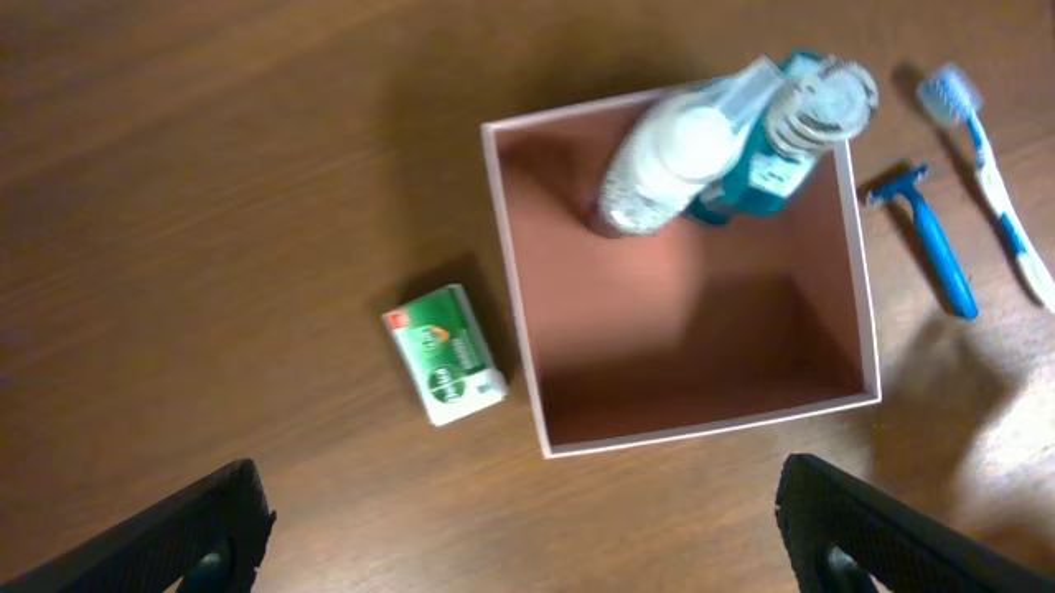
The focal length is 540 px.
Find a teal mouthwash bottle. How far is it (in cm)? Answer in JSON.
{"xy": [826, 101], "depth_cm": 20.4}
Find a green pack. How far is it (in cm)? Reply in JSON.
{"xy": [459, 381], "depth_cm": 37.1}
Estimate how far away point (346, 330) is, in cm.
39.9
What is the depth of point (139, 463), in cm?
41.4
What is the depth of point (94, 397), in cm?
41.1
